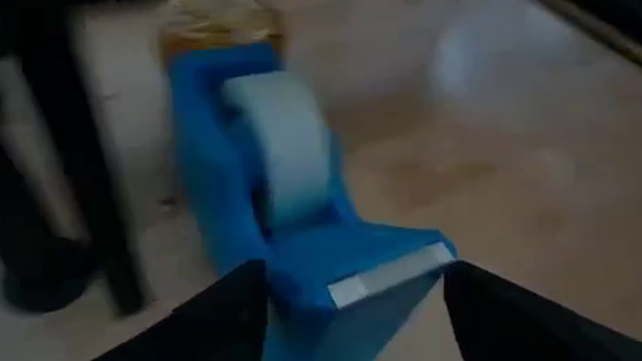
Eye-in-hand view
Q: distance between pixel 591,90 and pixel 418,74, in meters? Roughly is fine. 0.14 meters
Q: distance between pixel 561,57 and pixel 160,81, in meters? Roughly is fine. 0.30 meters
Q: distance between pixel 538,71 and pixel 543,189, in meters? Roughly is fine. 0.13 meters
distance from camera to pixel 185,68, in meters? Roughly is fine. 0.14 meters
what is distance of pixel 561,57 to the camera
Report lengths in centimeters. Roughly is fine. 34 centimeters
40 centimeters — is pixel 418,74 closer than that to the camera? yes
